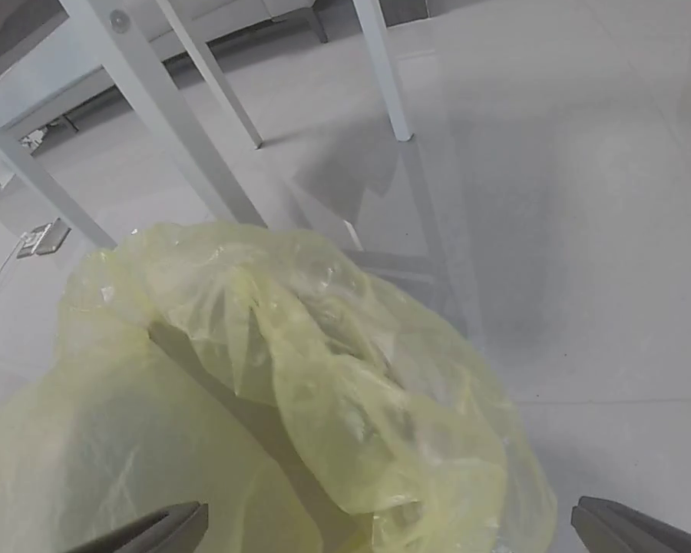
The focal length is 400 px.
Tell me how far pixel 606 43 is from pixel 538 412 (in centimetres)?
80.5

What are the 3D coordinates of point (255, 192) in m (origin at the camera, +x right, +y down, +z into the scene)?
(-0.164, -0.152, 0.714)

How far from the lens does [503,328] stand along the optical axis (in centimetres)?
39.8

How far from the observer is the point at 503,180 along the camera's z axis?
1.726ft

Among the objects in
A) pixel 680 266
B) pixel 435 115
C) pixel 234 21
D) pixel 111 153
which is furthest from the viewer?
pixel 111 153

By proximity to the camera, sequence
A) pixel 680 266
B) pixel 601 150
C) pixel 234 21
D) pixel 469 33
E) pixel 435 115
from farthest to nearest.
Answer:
pixel 234 21
pixel 469 33
pixel 435 115
pixel 601 150
pixel 680 266

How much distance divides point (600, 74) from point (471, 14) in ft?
1.536

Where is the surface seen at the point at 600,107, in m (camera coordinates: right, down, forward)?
(0.414, -0.289, 0.558)

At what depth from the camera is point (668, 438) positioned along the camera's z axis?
27.1cm

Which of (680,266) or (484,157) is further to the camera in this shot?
(484,157)

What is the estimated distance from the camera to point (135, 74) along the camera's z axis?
234 mm

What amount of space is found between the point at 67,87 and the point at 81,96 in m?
0.069

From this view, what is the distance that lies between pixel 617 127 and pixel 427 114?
323mm

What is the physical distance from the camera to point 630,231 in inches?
16.06

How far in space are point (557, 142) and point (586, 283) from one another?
26.1cm

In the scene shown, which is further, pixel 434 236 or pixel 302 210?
pixel 302 210

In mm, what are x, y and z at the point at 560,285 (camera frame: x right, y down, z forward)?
(238, 7, 402)

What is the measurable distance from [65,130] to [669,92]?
2309 mm

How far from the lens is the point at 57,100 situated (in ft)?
4.421

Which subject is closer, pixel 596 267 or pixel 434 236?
pixel 596 267

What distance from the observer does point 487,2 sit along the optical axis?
96.2 centimetres

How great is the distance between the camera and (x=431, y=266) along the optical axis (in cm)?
47.8

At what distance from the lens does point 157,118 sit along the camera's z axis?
0.260 meters
